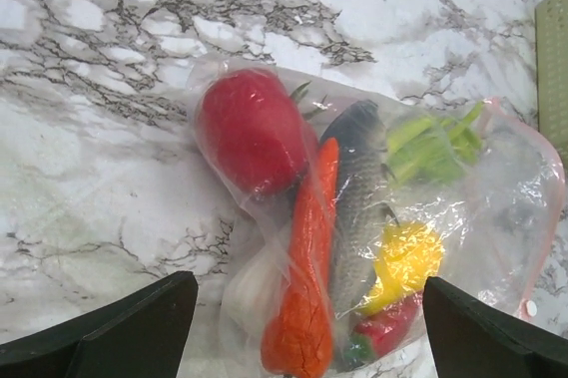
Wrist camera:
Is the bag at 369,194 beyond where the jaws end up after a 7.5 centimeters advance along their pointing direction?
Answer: Yes
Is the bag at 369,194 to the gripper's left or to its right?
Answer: right
